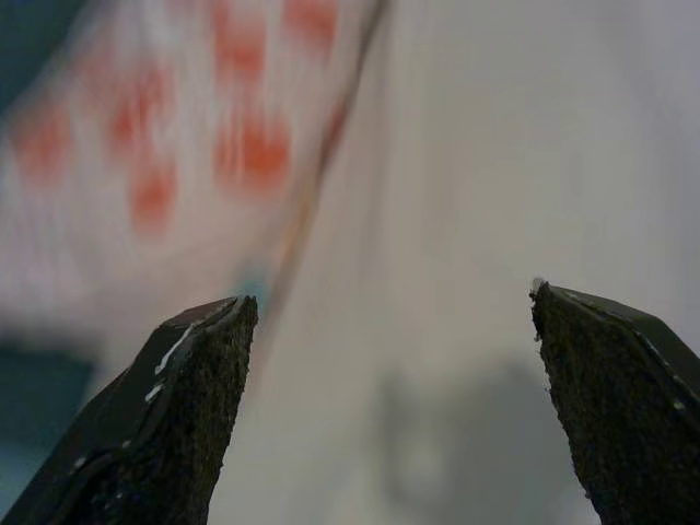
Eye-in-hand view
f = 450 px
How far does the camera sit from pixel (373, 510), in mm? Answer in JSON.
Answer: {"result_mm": 226}
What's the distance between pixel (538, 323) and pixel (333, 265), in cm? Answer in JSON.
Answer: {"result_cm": 22.6}
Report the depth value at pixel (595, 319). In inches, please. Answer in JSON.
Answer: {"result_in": 3.1}
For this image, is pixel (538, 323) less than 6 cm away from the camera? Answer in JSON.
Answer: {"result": false}
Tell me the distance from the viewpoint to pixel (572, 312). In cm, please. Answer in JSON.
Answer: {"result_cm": 8.8}
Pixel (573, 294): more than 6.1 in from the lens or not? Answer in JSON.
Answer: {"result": false}
